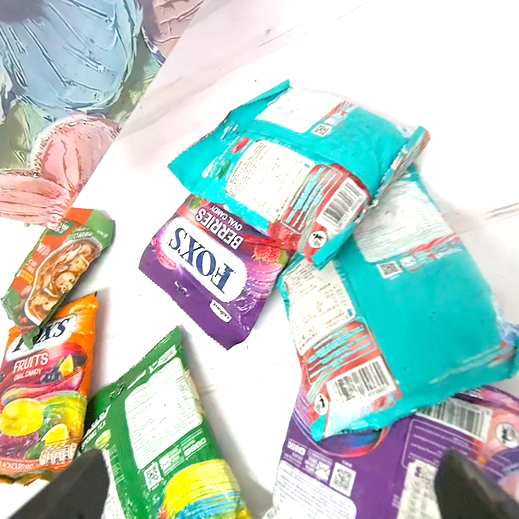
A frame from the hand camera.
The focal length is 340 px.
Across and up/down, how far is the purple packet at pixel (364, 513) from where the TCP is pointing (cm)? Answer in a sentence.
The gripper is lined up with the purple packet at pixel (364, 513) once it moves 5.1 centimeters right and 9.6 centimeters down.
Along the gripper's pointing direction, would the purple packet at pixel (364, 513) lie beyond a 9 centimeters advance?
no
